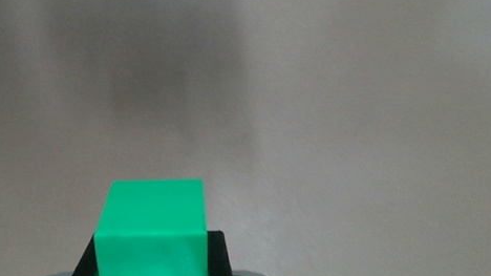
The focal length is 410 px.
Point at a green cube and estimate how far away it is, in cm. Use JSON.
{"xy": [151, 238], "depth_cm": 12.0}
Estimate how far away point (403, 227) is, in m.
0.278
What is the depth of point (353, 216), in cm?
27.9
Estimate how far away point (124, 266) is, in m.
0.121
